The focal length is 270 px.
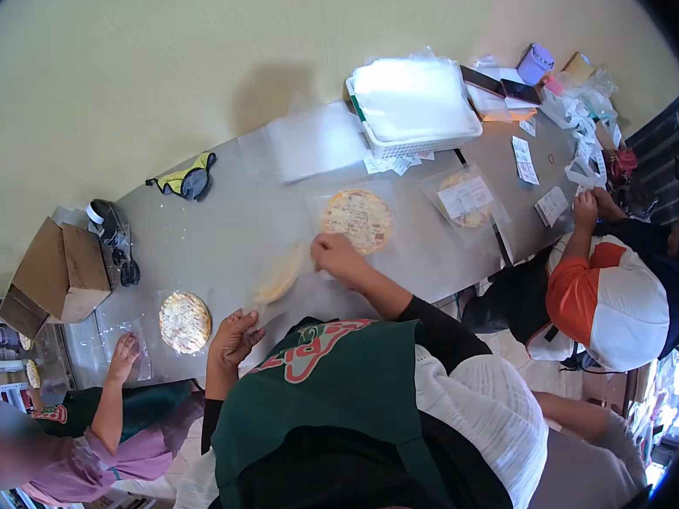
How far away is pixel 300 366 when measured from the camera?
0.259m

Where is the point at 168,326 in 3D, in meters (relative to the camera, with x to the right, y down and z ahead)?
(-0.424, 0.182, 0.545)

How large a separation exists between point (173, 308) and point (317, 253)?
1.390 ft

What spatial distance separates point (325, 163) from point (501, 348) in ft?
4.441

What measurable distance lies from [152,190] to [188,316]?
0.406 meters

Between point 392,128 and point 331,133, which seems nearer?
point 392,128

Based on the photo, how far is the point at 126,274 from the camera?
0.591 meters

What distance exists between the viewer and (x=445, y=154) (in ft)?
2.185

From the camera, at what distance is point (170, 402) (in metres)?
0.669

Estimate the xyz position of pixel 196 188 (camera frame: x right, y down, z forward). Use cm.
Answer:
(-37.4, -17.7, 61.2)

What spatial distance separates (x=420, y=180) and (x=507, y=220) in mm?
265

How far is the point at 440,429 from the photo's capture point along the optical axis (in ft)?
0.552

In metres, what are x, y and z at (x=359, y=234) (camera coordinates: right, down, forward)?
(0.042, -0.042, 0.567)

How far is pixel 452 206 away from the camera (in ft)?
1.968

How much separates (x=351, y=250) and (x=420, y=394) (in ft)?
0.809

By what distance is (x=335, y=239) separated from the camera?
16.61 inches

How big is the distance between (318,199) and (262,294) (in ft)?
0.872

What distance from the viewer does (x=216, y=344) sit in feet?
1.321

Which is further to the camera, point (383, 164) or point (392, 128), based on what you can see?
point (383, 164)

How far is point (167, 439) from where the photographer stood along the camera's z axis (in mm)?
538
